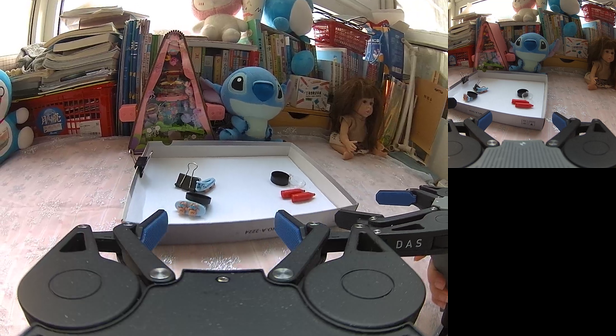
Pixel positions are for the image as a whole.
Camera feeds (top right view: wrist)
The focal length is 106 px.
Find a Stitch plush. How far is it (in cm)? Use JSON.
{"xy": [530, 52], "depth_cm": 38.3}
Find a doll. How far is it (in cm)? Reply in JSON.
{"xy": [605, 63], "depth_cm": 34.2}
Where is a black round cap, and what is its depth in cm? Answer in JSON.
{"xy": [472, 94], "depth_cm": 28.8}
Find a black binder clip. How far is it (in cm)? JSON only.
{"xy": [476, 86], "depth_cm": 33.2}
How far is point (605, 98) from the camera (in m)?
0.292
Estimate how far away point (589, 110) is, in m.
0.248
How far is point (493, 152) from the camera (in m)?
0.047
